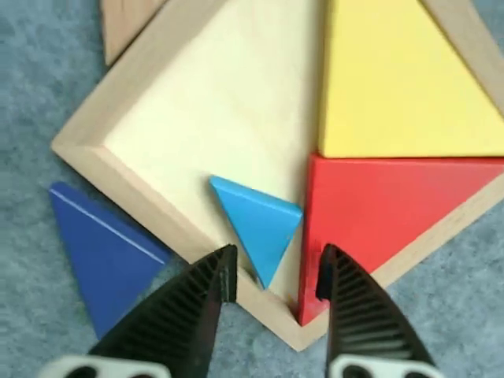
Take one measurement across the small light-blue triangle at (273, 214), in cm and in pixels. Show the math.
True size: about 2.3 cm
Opposite edges: (236, 233), (294, 204)
Size in pixels = sqrt((294 - 236)^2 + (233 - 204)^2) = 65 px
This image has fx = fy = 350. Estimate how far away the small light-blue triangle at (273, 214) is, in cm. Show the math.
Distance = focal length * true size / size in pixels = 350 * 2.3 / 65 = 12.4 cm
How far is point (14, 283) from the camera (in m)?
0.140
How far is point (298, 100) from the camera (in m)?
0.116
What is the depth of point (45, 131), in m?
0.121
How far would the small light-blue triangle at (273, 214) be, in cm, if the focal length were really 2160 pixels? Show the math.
Distance = focal length * true size / size in pixels = 2160 * 2.3 / 65 = 76.4 cm
